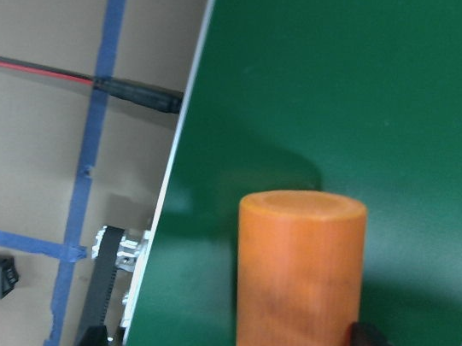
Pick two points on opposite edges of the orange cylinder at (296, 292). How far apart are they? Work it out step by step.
Real size ≈ 4.5 cm
Edges: (237, 291), (359, 294)
Apparent size = √((359 - 237)² + (294 - 291)²) = 122 px
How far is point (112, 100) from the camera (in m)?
0.227
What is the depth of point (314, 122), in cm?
15.7
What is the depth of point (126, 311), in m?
0.181
